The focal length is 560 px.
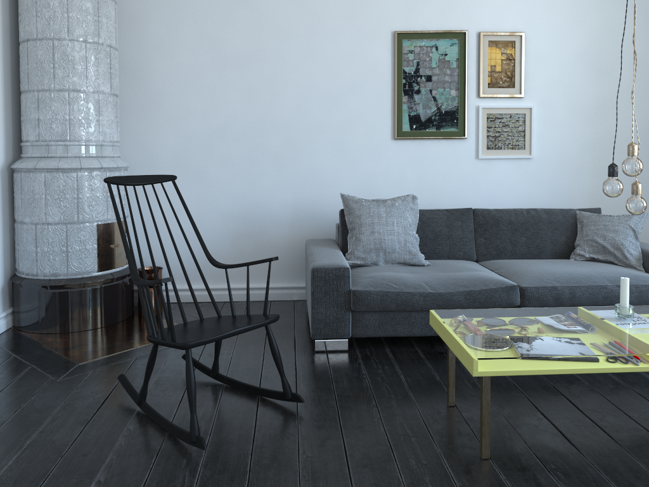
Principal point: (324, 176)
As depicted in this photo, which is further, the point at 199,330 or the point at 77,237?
the point at 77,237

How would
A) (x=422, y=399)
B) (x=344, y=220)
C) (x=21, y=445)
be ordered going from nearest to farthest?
(x=21, y=445) < (x=422, y=399) < (x=344, y=220)

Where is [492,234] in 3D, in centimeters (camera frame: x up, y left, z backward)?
(-40, -117, -389)

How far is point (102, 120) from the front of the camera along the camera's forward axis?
11.9 ft

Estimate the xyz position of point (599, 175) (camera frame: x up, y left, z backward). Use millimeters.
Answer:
(12, -2150, -4357)

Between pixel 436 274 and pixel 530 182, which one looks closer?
pixel 436 274

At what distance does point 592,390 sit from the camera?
2.60 meters

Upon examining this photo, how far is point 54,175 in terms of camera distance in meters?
3.43

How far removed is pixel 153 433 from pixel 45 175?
1.90m

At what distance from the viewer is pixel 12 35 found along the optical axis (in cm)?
367

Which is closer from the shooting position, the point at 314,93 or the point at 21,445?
the point at 21,445

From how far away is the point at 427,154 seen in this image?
4.26 metres

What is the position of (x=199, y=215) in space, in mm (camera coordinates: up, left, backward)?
(-291, 931, -4172)

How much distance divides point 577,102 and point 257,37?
2511 mm

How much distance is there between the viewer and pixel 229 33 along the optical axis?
13.6 ft

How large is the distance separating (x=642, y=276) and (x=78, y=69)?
12.0 ft

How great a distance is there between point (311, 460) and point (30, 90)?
9.19 feet

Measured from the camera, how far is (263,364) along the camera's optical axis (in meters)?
2.94

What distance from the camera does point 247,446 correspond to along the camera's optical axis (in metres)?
2.12

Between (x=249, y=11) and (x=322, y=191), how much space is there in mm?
1447

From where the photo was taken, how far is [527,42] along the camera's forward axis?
428 centimetres

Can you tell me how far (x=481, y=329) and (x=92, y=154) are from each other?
8.89 metres

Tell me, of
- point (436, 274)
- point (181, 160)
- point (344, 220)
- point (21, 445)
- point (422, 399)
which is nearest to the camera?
point (21, 445)
